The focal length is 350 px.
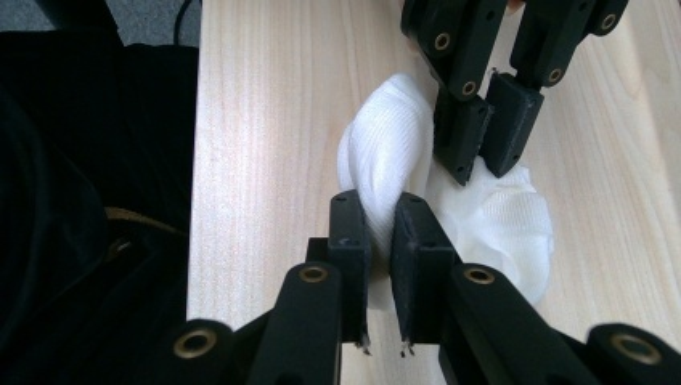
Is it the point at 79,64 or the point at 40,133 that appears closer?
the point at 40,133

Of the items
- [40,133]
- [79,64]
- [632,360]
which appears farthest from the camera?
[79,64]

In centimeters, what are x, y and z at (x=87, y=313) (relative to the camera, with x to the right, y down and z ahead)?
(-16.8, 8.1, 23.0)

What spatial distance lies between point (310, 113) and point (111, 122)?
0.573 ft

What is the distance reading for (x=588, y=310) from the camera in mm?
161

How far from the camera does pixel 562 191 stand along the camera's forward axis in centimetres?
17.5

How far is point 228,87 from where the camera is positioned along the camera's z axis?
0.18m

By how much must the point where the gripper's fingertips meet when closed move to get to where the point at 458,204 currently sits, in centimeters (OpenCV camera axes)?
(4.2, -0.1, 3.7)

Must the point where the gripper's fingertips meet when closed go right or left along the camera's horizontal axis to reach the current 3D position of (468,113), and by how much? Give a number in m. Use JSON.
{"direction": "right", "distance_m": 0.038}

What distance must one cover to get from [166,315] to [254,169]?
16.2 centimetres

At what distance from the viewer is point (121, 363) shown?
0.768 ft

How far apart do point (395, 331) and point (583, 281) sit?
0.306 ft

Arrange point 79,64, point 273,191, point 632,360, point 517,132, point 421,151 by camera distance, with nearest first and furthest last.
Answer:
point 632,360
point 421,151
point 517,132
point 273,191
point 79,64

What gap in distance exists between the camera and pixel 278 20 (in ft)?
0.64

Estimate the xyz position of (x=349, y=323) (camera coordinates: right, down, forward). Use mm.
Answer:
(2, 28, 74)

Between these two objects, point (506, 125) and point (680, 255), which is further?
point (680, 255)

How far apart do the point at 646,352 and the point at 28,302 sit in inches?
10.84

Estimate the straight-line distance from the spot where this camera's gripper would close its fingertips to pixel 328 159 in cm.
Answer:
6.8

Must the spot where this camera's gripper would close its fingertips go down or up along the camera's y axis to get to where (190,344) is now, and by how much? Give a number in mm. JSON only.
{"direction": "down", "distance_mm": 17}

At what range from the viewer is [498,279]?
0.06 meters

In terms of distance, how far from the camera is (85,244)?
0.750 feet

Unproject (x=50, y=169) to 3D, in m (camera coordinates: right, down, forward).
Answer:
(-0.187, -0.015, 0.224)

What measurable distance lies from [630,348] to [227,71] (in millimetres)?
189

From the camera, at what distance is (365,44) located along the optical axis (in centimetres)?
19.2

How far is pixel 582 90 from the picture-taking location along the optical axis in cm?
19.1

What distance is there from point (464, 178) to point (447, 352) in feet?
0.30

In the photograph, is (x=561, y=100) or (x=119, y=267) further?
(x=119, y=267)
